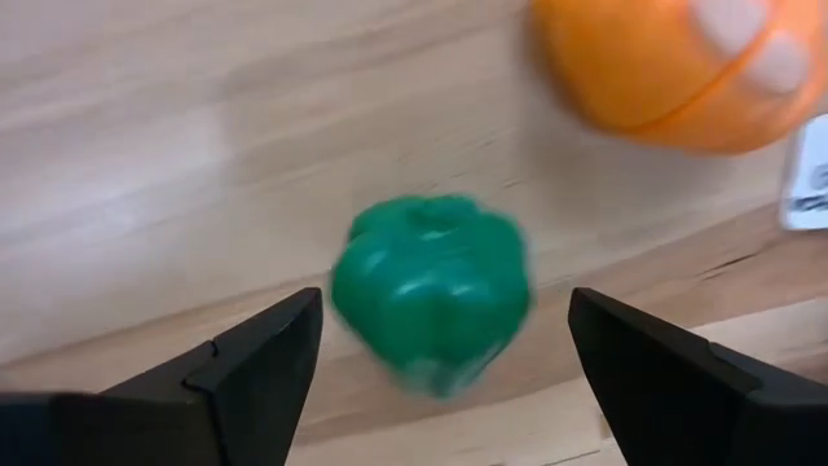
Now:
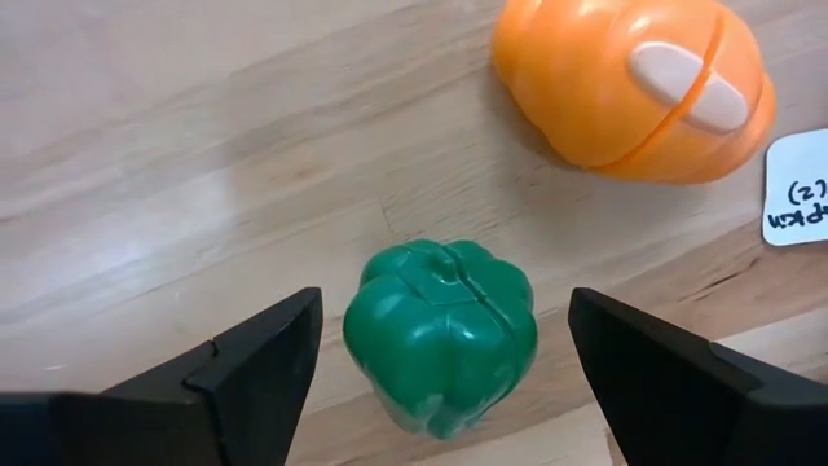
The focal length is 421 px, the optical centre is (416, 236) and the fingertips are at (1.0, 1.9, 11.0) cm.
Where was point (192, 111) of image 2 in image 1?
[192, 35]
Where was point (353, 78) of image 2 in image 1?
[377, 11]
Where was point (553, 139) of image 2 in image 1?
[587, 93]
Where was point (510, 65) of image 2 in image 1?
[551, 8]
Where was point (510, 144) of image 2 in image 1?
[538, 97]
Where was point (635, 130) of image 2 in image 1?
[683, 85]
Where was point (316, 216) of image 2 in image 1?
[319, 162]
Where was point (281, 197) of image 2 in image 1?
[283, 139]
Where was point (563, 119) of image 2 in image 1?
[605, 70]
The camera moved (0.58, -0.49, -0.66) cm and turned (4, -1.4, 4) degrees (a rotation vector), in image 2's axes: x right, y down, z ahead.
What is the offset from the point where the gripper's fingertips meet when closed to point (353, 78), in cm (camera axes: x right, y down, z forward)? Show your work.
Same point in image 1: (377, 11)
Lens distortion: small
Without the rotation = (377, 11) rotated by (-4, 1.4, -4) degrees = (374, 51)
Parallax in y = 51 - 78 = -27 px
Pixels from centre = 51 - 236 = -185 px
Depth = (focal length * move down - pixels from centre * move ahead) / parallax = (421 * (-0.49) - (-185) * (-0.66)) / (-27) = (-206.29 - 122.1) / (-27) = -328.39 / (-27) = 12.2 cm
Right of the camera = (x - centre x) * depth / focal length = (353 - 416) * 12.2 / 421 = -1.8 cm
Down from the camera = (y - centre y) * depth / focal length = (78 - 236) * 12.2 / 421 = -4.6 cm
From the fingertips = (right, down, depth) - fingertips = (-1.8, -4.6, 12.2) - (1.0, 1.9, 11.0) = (-2.8, -6.5, 1.2) cm
If I closed now, would that point be between the fingertips? no
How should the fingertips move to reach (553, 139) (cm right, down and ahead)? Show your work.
Same point in image 1: (587, 93)
Lens distortion: small
Without the rotation = (587, 93) rotated by (-4, 1.4, -4) degrees = (586, 112)
Parallax in x = 586 - 553 = 33 px
Pixels from centre = 586 - 416 = 170 px
Depth = (focal length * move right - pixels from centre * move ahead) / parallax = (421 * 0.58 - 170 * (-0.66)) / 33 = (244.18 - (-112.2)) / 33 = 356.38 / 33 = 10.8 cm
Right of the camera = (x - centre x) * depth / focal length = (553 - 416) * 10.8 / 421 = 3.5 cm
Down from the camera = (y - centre y) * depth / focal length = (139 - 236) * 10.8 / 421 = -2.5 cm
From the fingertips = (right, down, depth) - fingertips = (3.5, -2.5, 10.8) - (1.0, 1.9, 11.0) = (2.5, -4.4, -0.2) cm
If I closed now, would that point be between the fingertips? no
